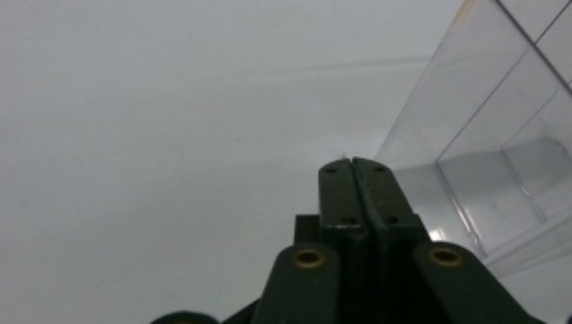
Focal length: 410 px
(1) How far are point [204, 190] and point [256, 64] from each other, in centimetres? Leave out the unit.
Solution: 7.9
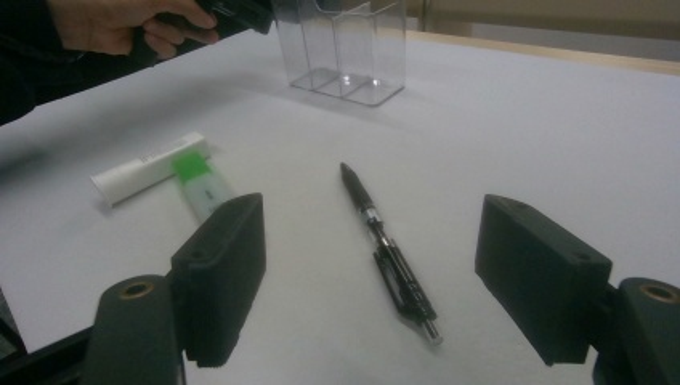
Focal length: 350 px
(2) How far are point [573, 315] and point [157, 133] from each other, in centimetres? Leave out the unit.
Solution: 37.4
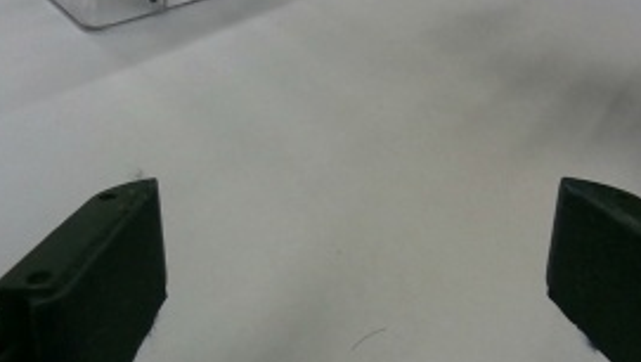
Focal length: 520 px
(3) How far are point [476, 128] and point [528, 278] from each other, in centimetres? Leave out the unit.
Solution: 8.8
